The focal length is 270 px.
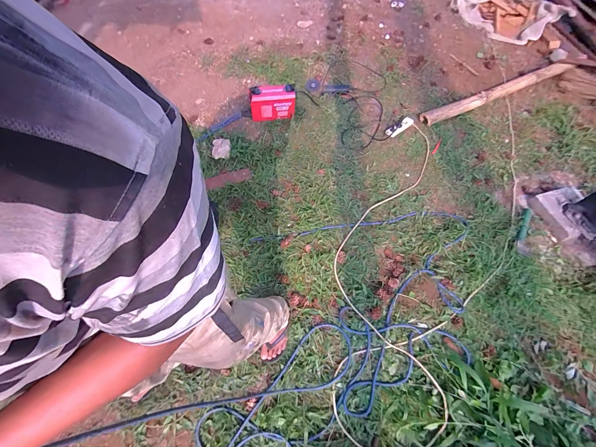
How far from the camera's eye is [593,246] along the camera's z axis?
1362 mm

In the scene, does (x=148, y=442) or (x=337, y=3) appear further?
(x=337, y=3)

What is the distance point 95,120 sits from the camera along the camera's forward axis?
0.334 feet

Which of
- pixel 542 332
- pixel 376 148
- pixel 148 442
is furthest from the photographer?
pixel 376 148

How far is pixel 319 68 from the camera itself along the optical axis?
192.0 cm

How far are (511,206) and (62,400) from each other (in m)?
1.881

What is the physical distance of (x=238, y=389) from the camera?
108.3 cm

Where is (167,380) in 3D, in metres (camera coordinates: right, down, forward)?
(-0.529, 0.639, 1.079)

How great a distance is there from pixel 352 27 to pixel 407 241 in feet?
6.021

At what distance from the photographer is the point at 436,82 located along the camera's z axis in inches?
77.26

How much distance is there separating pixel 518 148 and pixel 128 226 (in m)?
2.214

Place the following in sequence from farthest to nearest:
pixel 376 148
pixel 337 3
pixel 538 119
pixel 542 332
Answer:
1. pixel 337 3
2. pixel 538 119
3. pixel 376 148
4. pixel 542 332

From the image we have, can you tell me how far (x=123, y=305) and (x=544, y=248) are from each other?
5.949 feet

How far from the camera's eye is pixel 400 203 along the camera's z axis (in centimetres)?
144.4

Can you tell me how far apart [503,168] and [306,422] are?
5.646 feet

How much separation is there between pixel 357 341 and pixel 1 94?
125.9 centimetres

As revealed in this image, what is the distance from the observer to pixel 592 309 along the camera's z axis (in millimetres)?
1235

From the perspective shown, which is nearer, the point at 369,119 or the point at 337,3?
the point at 369,119

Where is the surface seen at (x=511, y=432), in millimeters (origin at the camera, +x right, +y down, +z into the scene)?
(779, 762, 968)

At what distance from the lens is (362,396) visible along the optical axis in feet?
3.653

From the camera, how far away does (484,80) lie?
1.897 metres

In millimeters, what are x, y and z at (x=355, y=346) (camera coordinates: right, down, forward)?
(251, 533, 1154)
